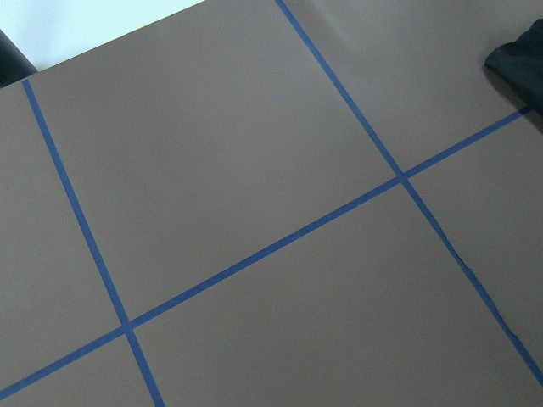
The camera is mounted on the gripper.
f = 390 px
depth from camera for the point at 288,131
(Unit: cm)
Approx. 55.8 cm
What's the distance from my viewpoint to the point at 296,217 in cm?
Approx. 52.1 cm
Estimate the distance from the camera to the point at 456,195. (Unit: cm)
Approx. 52.9 cm
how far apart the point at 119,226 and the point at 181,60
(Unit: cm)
Approx. 26.5 cm
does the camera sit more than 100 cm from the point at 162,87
No
